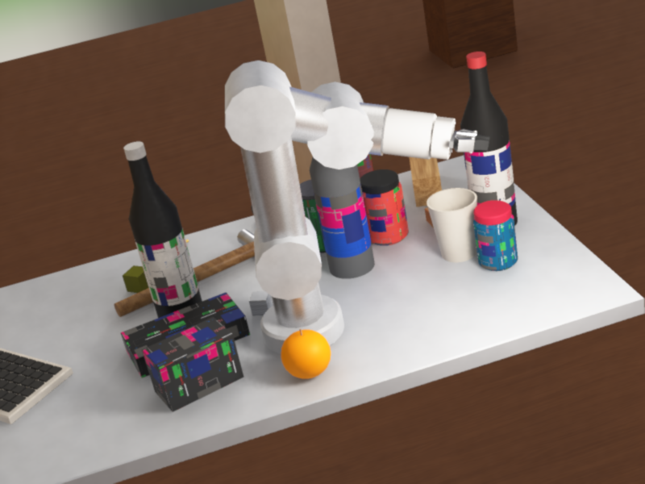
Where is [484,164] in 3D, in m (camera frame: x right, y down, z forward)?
(0.262, -0.126, 1.746)

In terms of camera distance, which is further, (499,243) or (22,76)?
(22,76)

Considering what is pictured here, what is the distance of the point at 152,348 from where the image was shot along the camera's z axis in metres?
1.537

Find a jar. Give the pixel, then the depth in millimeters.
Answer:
(384,206), 1794 millimeters

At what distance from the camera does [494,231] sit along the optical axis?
1659 mm

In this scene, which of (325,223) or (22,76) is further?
(22,76)

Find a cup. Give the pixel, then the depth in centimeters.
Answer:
(454,223), 170.1 centimeters

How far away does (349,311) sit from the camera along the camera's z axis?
167.4 centimetres

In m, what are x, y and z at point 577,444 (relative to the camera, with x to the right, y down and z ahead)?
(0.580, 0.461, 2.455)

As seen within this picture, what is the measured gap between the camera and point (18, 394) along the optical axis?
161.1 centimetres

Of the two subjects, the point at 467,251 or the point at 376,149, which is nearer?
the point at 376,149

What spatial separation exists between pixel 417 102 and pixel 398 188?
8.756 ft

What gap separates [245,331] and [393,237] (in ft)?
1.061

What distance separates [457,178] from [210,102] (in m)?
2.970

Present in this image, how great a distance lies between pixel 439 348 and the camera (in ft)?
5.079

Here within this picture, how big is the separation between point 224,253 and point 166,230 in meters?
0.273

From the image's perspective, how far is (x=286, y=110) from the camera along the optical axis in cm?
141.8

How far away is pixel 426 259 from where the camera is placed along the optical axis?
177.2 centimetres

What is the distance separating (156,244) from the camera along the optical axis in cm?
165.6
